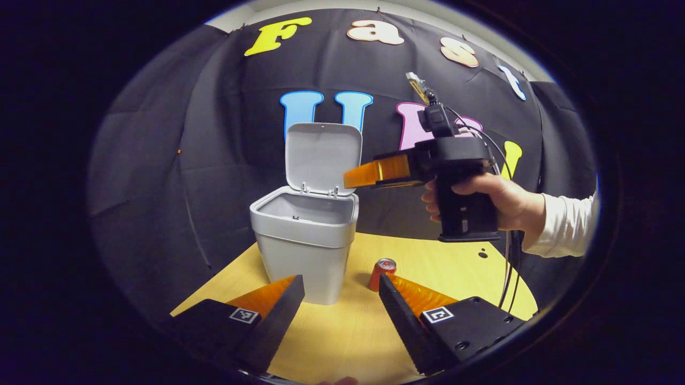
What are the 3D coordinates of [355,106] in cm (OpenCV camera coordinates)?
(4.2, -35.0, 50.4)

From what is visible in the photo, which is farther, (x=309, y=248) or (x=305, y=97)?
(x=305, y=97)

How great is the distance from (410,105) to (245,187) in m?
0.779

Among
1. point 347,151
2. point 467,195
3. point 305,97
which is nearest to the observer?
point 467,195

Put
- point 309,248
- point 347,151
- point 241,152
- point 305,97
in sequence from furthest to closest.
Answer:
point 241,152, point 305,97, point 347,151, point 309,248

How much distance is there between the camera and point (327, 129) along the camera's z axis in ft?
1.245

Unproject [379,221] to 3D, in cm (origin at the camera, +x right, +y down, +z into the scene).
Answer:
(16.0, 11.5, 72.2)

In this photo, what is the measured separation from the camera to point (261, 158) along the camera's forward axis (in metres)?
0.629

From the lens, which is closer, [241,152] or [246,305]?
[246,305]

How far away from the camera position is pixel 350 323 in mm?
311

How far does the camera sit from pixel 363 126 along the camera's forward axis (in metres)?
0.535

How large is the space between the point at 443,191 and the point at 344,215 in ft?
1.068

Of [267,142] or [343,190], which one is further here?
[267,142]

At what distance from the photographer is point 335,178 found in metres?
0.444

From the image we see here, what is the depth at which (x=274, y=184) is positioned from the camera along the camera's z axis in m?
0.677

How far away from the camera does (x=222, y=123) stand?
54.3cm

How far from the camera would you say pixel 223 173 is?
0.633 meters

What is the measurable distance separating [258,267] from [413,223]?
647 millimetres

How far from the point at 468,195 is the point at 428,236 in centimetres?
68.4

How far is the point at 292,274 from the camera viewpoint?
1.072 ft

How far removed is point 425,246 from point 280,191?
650mm

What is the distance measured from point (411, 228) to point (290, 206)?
539mm

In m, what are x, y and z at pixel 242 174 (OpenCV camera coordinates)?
(-0.453, -0.118, 0.671)
